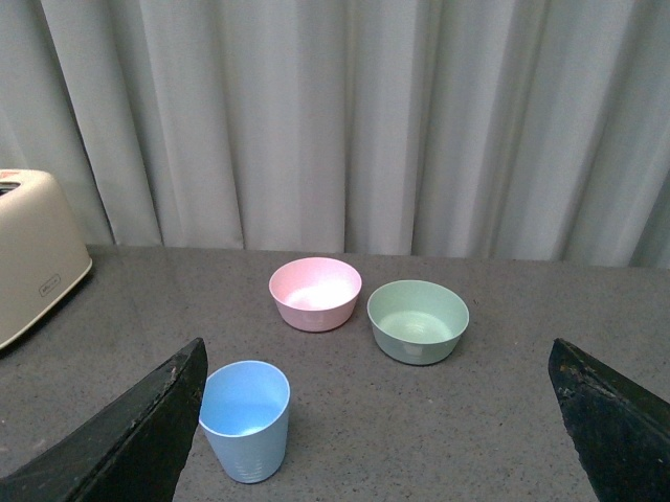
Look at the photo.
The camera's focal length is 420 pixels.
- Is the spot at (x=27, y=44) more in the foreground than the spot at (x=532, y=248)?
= Yes
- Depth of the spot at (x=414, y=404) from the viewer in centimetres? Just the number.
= 42.9
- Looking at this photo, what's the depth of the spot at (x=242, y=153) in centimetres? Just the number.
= 63.5
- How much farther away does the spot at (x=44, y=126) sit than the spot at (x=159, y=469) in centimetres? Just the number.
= 52.6
